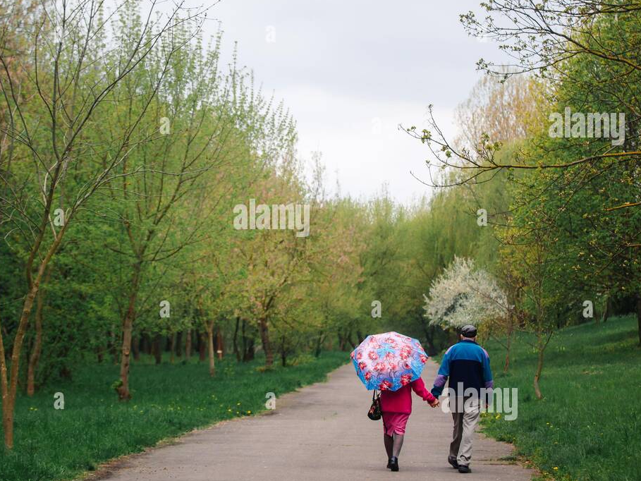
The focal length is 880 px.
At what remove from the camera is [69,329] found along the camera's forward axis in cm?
2781

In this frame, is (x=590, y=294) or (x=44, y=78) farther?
(x=590, y=294)

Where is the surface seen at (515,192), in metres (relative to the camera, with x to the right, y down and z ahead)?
(4.87, -1.19, 22.45)

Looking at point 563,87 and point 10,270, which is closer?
point 563,87

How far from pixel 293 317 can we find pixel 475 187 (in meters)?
13.7

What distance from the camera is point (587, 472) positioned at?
10422 mm

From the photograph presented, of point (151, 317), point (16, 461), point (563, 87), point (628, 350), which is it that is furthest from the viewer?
point (628, 350)

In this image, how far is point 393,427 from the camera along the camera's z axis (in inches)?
483

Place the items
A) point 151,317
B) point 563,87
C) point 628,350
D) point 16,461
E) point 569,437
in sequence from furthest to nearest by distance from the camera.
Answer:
1. point 628,350
2. point 151,317
3. point 563,87
4. point 569,437
5. point 16,461

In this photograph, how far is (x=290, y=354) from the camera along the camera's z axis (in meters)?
47.1

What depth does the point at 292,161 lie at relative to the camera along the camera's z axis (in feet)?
141

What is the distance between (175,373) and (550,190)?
2983cm

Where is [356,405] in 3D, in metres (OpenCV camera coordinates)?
(1.00, 4.61, 24.67)

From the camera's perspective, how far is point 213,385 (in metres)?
29.6

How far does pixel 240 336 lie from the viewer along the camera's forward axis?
66.0 m

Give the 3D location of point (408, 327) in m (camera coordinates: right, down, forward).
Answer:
(7.63, 7.57, 77.15)

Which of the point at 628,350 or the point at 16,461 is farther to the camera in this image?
the point at 628,350

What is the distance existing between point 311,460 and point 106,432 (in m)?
3.97

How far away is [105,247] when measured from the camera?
2360 centimetres

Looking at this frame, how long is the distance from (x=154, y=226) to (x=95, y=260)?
2583 millimetres

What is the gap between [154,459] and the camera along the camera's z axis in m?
13.1

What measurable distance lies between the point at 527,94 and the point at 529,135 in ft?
36.2

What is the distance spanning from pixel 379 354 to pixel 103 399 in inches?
557
